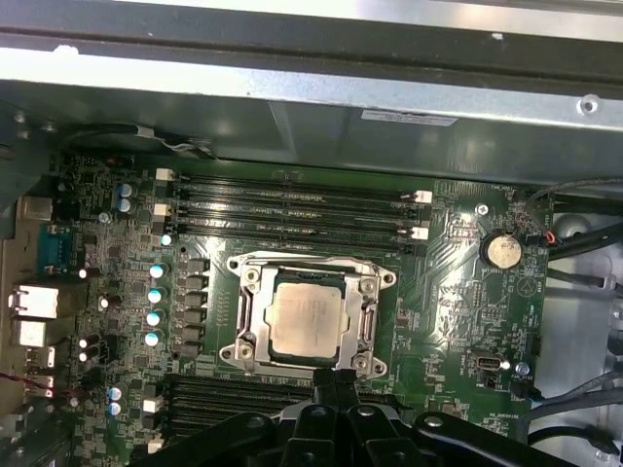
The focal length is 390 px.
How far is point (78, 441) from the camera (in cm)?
24.2
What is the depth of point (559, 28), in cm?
8.2
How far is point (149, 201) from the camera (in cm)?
23.6
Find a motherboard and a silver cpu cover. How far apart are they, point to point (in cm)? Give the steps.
Motherboard: pixel (237, 277), depth ≈ 23.6 cm
Silver cpu cover: pixel (308, 316), depth ≈ 22.8 cm
Gap across the image ≈ 4.9 cm
Depth gap = 23.6 - 22.8 = 0.8 cm
Distance = √(gap across the image² + depth gap²) = √(4.9² + 0.8²) = 5.0 cm
